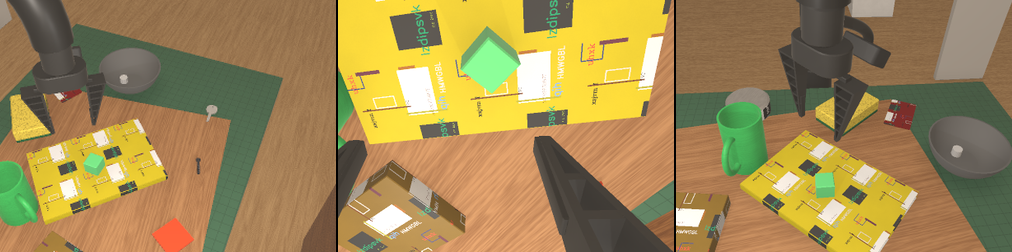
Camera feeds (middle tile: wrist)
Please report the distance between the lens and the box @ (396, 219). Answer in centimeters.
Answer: 28.5
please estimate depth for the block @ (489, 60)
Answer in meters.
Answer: 0.183
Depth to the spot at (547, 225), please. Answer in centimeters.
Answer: 34.3
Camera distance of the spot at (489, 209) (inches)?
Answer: 12.7
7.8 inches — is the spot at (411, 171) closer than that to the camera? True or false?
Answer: false
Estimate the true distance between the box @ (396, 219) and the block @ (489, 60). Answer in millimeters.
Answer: 201
